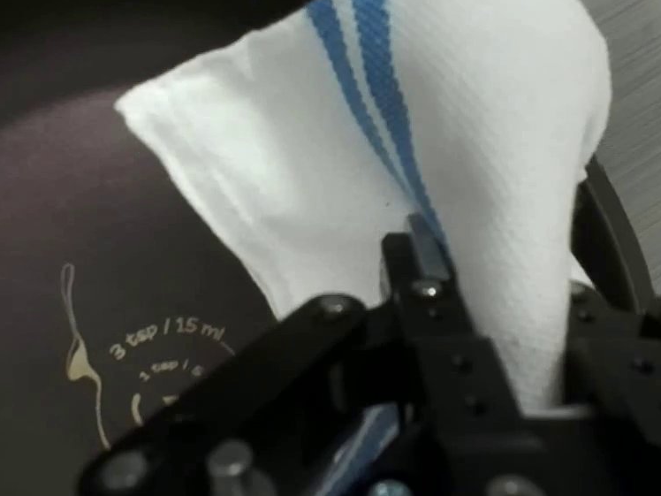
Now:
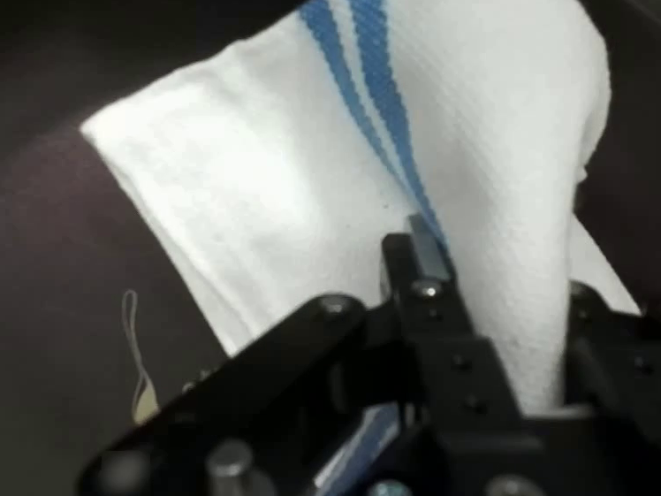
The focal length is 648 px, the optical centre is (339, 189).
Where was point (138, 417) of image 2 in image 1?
[74, 372]
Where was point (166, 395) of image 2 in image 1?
[99, 354]
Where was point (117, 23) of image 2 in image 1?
[67, 39]
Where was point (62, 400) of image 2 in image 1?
[8, 356]
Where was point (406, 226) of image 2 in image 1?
moved
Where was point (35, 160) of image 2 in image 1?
out of view
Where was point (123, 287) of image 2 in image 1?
[65, 260]
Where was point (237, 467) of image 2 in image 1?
on the gripper
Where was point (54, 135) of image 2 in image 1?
[10, 130]
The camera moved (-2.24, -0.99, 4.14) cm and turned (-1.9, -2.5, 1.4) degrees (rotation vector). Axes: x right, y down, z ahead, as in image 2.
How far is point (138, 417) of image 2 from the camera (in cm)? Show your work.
In image 1: (74, 372)
Lens distortion: small
Corrected for the turn = (74, 372) rotated by (1.9, 2.5, -1.4) degrees = (113, 352)
Disparity in y = 352 - 417 = -65 px
Pixels from centre = 352 - 189 = 163 px
Depth = (focal length * move down - pixels from centre * move ahead) / disparity = (648 * (-0.99) - 163 * 4.14) / (-65) = (-641.52 - 674.82) / (-65) = -1316.34 / (-65) = 20.3 cm
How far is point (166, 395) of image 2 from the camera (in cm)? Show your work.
In image 1: (99, 354)
Lens distortion: small
Corrected for the turn = (99, 354) rotated by (1.9, 2.5, -1.4) degrees = (136, 334)
Disparity in y = 334 - 395 = -61 px
Pixels from centre = 334 - 189 = 145 px
Depth = (focal length * move down - pixels from centre * move ahead) / disparity = (648 * (-0.99) - 145 * 4.14) / (-61) = (-641.52 - 600.3) / (-61) = -1241.82 / (-61) = 20.4 cm
